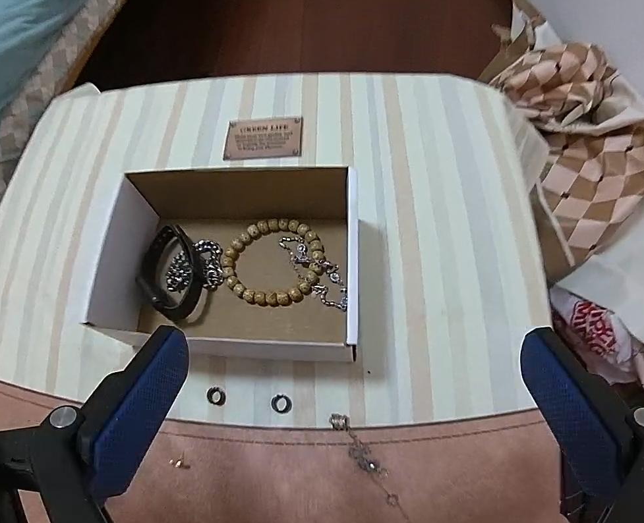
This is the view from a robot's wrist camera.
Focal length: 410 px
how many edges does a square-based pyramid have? eight
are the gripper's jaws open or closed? wide open
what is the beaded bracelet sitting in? a cardboard box
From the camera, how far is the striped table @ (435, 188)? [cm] 33.6cm
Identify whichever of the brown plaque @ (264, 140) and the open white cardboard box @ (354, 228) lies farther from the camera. the brown plaque
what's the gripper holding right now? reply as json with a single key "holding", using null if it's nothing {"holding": null}
